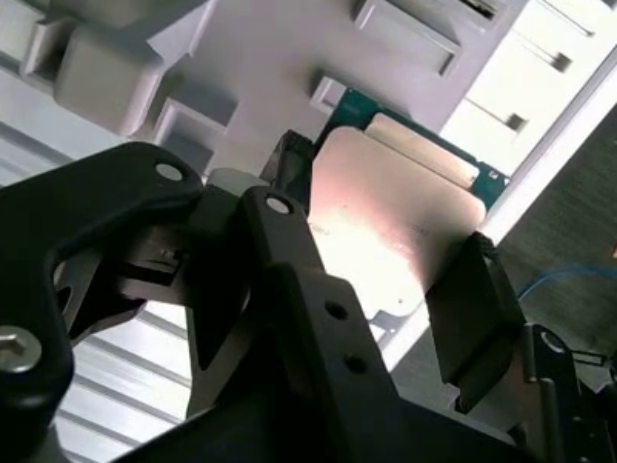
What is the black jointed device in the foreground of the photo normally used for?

Gripping and holding objects.

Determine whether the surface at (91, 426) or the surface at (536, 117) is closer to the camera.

The surface at (536, 117)

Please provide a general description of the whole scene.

A black mechanical gripper with jointed fingers is positioned around a flat metallic component with a green edge. Behind it is a pale grey surface with raised and recessed shapes, beside a ridged, light-coloured area. A dark surface with a thin blue cable is visible on the right.

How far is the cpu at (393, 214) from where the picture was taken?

5.9 inches

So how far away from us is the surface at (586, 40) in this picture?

13.0 inches

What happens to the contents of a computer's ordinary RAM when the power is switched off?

The contents are lost, because ordinary RAM is volatile memory.

